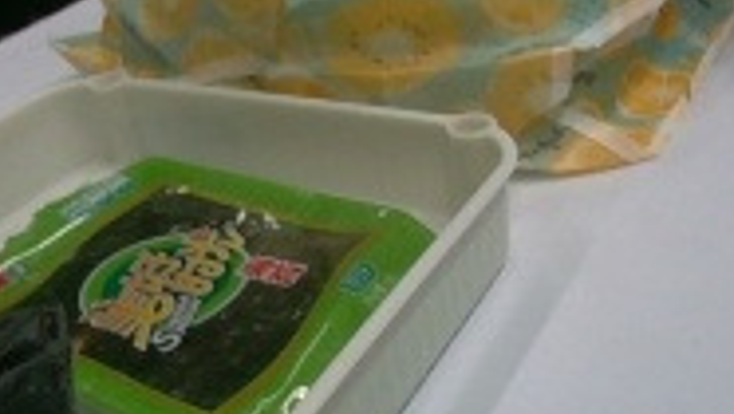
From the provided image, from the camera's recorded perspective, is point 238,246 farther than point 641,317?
Yes

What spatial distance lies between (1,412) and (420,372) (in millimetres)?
164

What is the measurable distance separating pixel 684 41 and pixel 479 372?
0.20 meters

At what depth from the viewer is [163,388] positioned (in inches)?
8.61

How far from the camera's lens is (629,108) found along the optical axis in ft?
1.08

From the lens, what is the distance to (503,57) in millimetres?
305

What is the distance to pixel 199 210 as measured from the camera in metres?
0.29

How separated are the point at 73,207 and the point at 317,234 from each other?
9.2cm

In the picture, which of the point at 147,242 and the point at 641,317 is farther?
the point at 147,242

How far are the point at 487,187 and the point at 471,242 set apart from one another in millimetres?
17

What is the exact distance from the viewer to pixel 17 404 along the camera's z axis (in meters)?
0.08

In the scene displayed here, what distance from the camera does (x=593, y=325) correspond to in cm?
24.8

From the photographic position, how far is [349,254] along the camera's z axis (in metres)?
0.26

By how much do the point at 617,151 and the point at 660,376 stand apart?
0.372 ft

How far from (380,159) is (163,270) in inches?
3.36

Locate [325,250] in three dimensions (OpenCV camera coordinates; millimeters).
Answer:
(-12, 14, 260)

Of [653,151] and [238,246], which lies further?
[653,151]

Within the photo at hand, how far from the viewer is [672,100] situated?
34.0 cm

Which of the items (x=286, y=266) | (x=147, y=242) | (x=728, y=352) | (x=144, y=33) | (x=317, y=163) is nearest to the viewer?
(x=728, y=352)

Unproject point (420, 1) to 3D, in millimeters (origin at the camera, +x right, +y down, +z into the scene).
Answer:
(19, -70, 307)

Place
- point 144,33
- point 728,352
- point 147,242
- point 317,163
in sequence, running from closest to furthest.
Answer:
1. point 728,352
2. point 147,242
3. point 317,163
4. point 144,33

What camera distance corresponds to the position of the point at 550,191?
0.31 m

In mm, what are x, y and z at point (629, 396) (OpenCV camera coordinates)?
(71, 51, 223)
